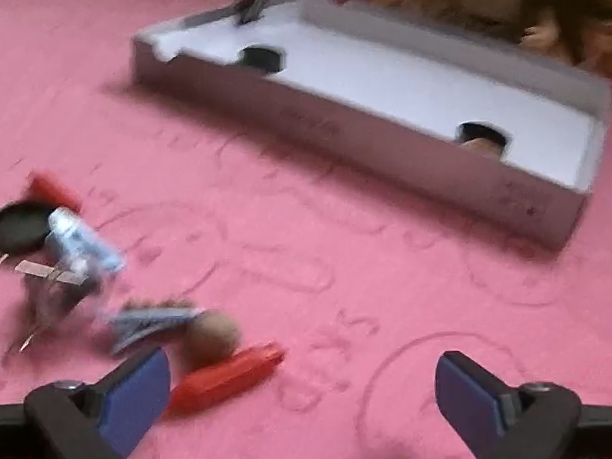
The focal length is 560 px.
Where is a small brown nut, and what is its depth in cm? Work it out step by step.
Pixel: (211, 338)
Endpoints: (203, 312), (219, 361)
Size in pixels = √((219 - 203)² + (361 - 312)²) = 52 px
Real size ≈ 1.7 cm
Depth = focal length · real size / size in pixels = 560 · 1.7 / 52 = 18.3 cm
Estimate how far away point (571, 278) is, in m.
0.25
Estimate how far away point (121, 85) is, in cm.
36.7
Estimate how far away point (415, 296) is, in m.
0.23
